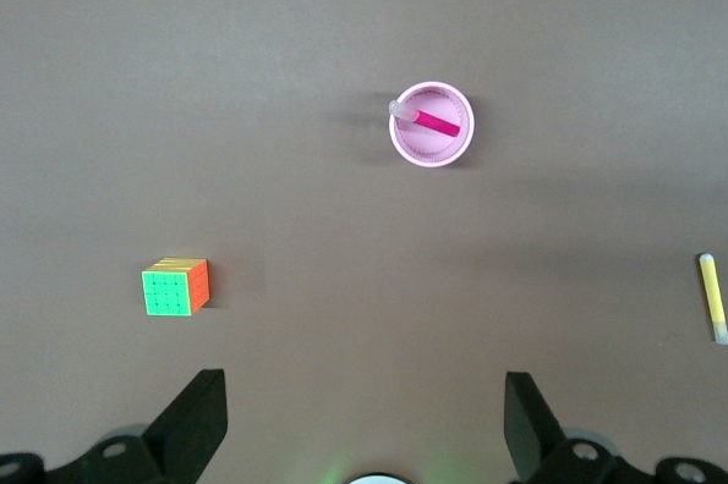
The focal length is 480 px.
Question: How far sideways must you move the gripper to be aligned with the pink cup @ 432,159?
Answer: Estimate: 5.3 centimeters to the right.

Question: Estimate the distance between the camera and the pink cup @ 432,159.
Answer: It's 54.4 centimeters away.

